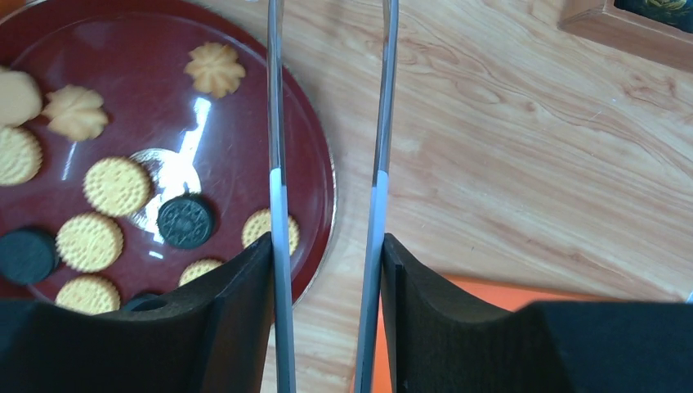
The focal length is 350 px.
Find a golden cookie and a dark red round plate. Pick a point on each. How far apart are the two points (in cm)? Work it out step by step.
Golden cookie: pixel (116, 179), depth ≈ 28.1 cm
Dark red round plate: pixel (109, 47), depth ≈ 27.1 cm
Offset in the image plane ≈ 10.3 cm
Depth offset = 28.1 − 27.1 = 1.0 cm
Straight-line distance = √(offset in the image plane² + depth offset²) = √(10.3² + 1.0²) = 10.3 cm
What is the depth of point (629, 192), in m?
0.346
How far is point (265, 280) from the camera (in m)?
0.117
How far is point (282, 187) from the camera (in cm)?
13.1
